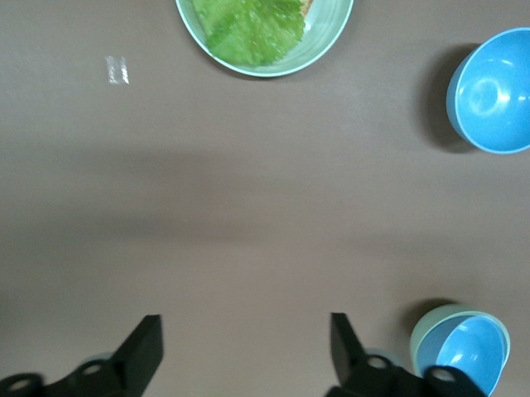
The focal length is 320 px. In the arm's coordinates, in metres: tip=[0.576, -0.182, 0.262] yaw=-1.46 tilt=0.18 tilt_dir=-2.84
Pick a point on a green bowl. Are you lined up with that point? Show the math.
Green bowl: at (328, 16)
Spot straight below the gripper: (252, 197)
Offset right in the picture ≈ 0.092 m
Offset up in the picture ≈ 0.212 m
Picture right, in the arm's axes = (cos(yaw), sin(yaw)) = (cos(-1.46), sin(-1.46)) = (0.111, -0.994)
Picture up, in the arm's axes = (-sin(yaw), cos(yaw)) = (0.994, 0.111)
Move = offset right * picture right + offset up * picture up = 0.092 * (0.111, -0.994) + 0.212 * (0.994, 0.111) = (0.221, -0.068) m
Goal = tip + move = (0.576, -0.182) + (0.221, -0.068) = (0.797, -0.250) m
Length of the move = sqrt(0.221^2 + (-0.068)^2) = 0.231 m
Lined up (within 0.02 m)? 0.231 >= 0.02, so no
